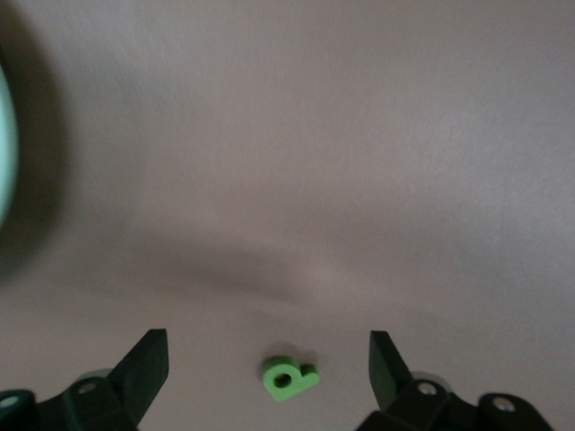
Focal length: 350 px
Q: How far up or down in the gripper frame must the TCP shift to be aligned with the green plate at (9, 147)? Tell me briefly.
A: Should be 95 mm up.
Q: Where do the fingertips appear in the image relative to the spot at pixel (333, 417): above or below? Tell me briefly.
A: The fingertips appear above the spot at pixel (333, 417) in the image.
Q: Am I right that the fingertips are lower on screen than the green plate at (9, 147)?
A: Yes.
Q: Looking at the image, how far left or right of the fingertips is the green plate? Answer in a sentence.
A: I'd say 113 mm left.
